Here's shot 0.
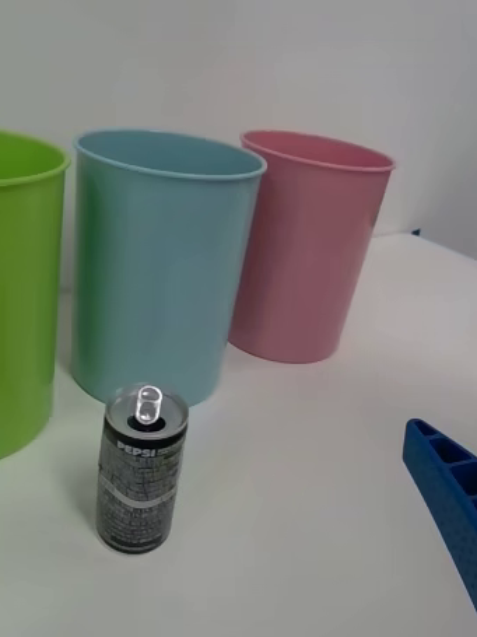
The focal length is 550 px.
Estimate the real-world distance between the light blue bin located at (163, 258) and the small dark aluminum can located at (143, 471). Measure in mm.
It's about 170 millimetres.
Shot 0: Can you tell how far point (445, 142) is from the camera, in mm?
It's about 1046 millimetres away.
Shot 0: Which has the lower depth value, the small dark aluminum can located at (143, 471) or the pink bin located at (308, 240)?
Closer: the small dark aluminum can
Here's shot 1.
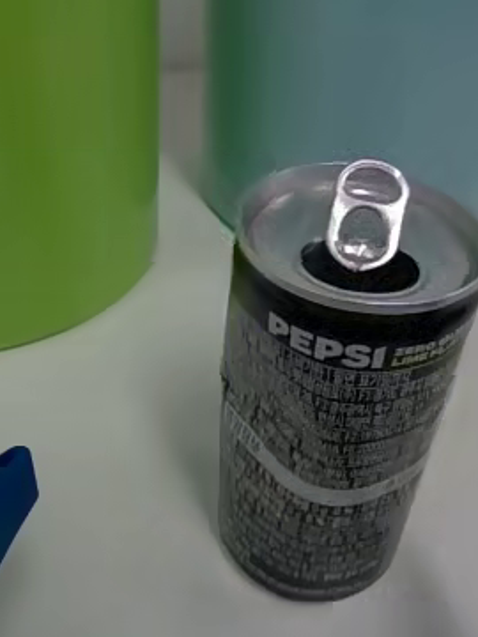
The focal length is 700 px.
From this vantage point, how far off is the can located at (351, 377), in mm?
Approximately 130 millimetres.
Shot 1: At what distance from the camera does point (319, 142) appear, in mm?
Point (319, 142) sits about 269 millimetres away.
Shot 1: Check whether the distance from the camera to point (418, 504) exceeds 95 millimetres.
Yes.
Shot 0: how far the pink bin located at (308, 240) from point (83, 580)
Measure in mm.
It's about 356 millimetres.
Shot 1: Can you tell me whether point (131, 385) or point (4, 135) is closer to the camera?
Point (4, 135) is the nearer one.
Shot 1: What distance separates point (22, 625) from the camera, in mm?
About 183 millimetres.
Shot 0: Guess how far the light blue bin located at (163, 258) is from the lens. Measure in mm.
Its depth is about 431 millimetres.
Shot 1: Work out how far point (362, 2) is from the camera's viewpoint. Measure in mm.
It's roughly 230 millimetres from the lens.
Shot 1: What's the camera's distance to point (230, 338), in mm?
Point (230, 338) sits about 155 millimetres away.
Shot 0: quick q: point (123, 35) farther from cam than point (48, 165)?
Yes.
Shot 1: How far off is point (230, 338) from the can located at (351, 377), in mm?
That's roughly 34 millimetres.
